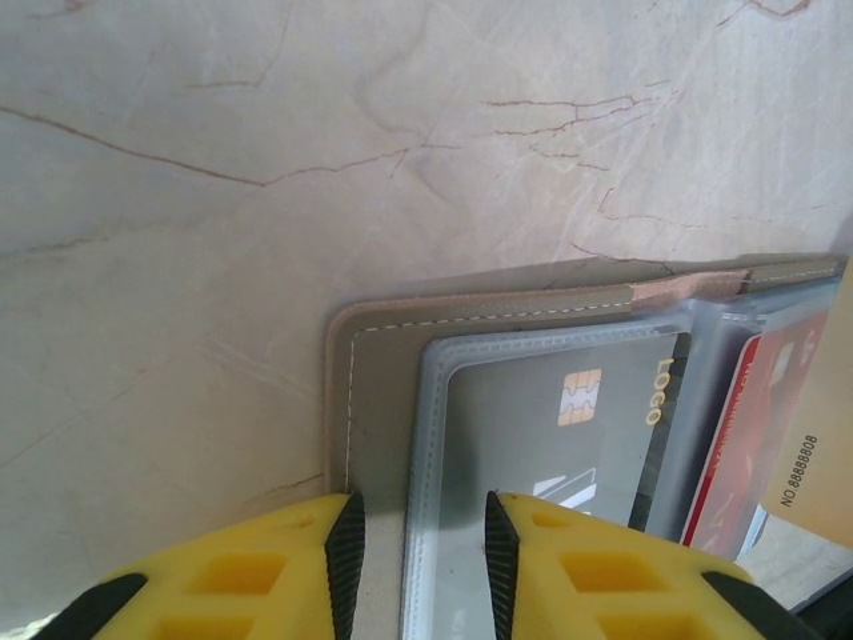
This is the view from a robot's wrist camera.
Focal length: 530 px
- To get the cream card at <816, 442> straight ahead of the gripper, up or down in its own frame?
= down
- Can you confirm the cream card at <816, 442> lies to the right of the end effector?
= Yes.
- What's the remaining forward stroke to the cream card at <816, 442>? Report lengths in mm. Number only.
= 48
